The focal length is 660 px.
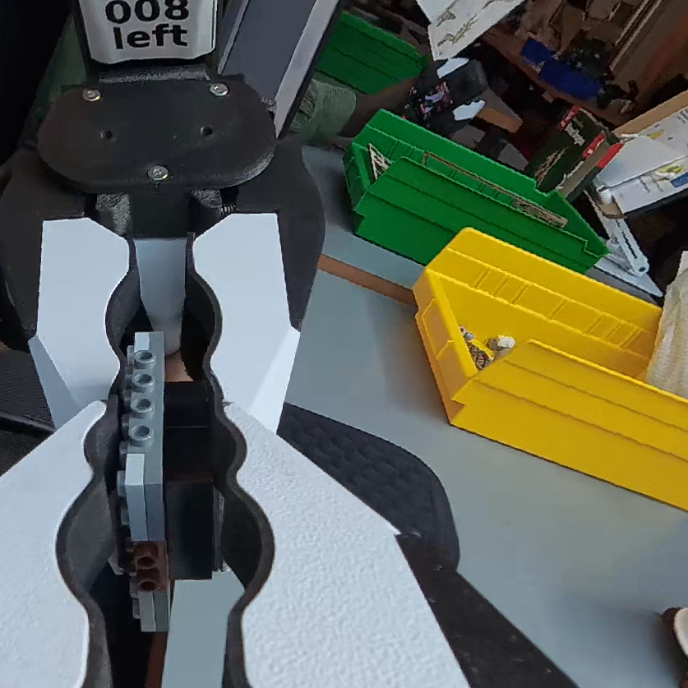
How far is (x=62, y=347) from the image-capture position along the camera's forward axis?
0.16 meters

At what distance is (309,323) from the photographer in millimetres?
650

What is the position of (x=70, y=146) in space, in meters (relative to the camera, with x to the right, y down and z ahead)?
(-0.082, -0.059, 0.197)

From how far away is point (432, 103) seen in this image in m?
1.17

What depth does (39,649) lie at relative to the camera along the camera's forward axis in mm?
66

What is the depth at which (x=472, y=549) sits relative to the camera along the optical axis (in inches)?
19.20

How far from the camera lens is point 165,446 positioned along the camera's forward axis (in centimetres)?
13.0

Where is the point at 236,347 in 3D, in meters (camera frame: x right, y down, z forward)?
(-0.028, 0.001, 0.168)

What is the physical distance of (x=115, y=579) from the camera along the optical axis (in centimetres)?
35.0

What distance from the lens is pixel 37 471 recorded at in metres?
0.10

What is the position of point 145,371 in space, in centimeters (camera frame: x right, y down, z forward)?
(-4.2, 0.5, 13.7)

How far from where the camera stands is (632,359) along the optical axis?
81.7 centimetres
